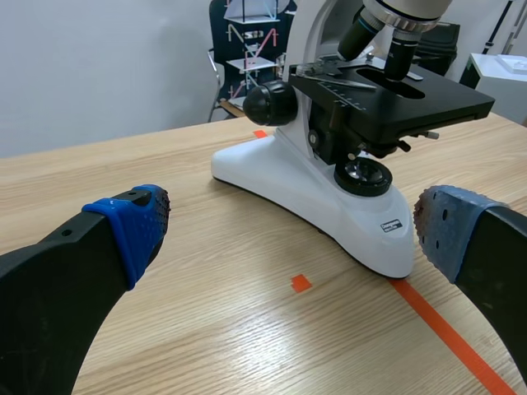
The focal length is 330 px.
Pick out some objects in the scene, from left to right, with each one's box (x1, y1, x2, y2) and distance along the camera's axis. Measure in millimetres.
- black chair: [208, 0, 296, 122]; 1251 mm
- white microscope: [212, 0, 494, 278]; 272 mm

